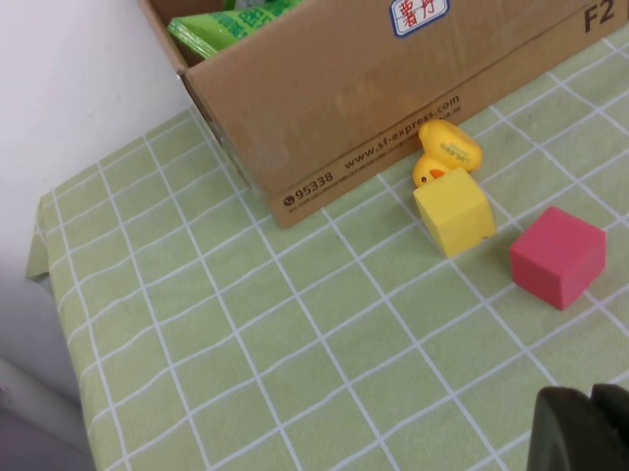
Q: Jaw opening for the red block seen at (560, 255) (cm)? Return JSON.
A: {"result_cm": 4.9}
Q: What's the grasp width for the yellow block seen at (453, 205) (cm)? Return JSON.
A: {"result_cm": 4.2}
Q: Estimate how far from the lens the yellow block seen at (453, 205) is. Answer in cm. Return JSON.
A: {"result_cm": 41.7}
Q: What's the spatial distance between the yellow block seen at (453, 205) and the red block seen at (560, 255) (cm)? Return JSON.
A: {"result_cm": 7.5}
